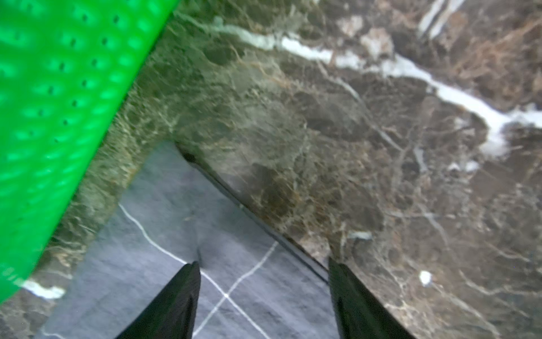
Measure how far the green perforated basket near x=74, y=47 is from the gripper's fingertips. I need it in centimeters.
Looks like 11.2cm.
